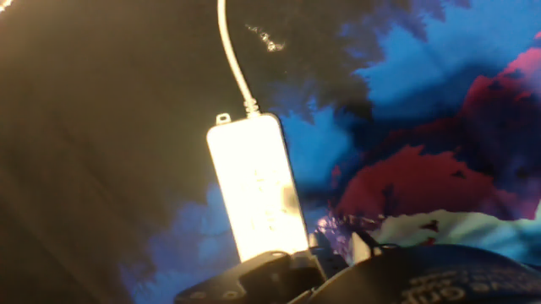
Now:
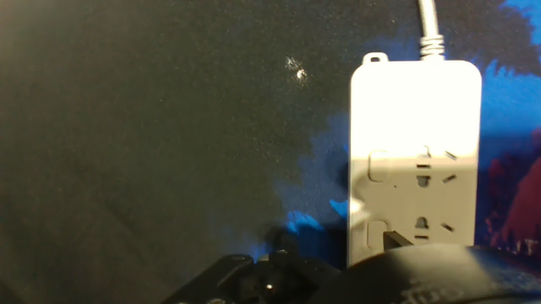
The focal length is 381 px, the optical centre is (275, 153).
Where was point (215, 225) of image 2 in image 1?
[160, 187]
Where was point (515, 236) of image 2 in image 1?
[343, 213]
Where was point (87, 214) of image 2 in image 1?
[73, 169]
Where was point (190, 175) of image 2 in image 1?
[146, 152]
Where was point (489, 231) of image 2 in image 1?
[329, 208]
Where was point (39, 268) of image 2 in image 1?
[36, 201]
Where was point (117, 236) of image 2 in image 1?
[93, 187]
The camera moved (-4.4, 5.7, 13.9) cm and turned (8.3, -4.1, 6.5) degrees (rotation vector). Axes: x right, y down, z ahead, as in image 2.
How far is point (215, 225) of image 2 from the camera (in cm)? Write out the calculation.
Same point in image 1: (160, 187)
Lens distortion: small
Without the rotation = (160, 187) rotated by (-8.3, 4.1, -6.5) degrees = (194, 254)
Parallax in y = 254 − 225 = 29 px
Pixels from centre = 254 − 153 = 101 px
Depth = (focal length × move down − pixels from centre × move ahead) ÷ parallax = (381 × 5.7 − 101 × 13.9) ÷ 29 = (2171.7 − 1403.9) ÷ 29 = 767.8 ÷ 29 = 26.5 cm
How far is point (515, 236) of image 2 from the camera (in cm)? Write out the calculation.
Same point in image 1: (343, 213)
Lens distortion: small
Without the rotation = (343, 213) rotated by (-8.3, 4.1, -6.5) degrees = (384, 262)
Parallax in x = 384 − 515 = -131 px
Pixels from centre = 384 − 275 = 109 px
Depth = (focal length × move right − pixels from centre × move ahead) ÷ parallax = (381 × (-4.4) − 109 × 13.9) ÷ (-131) = (-1676.4 − 1515.1) ÷ (-131) = -3191.5 ÷ (-131) = 24.4 cm
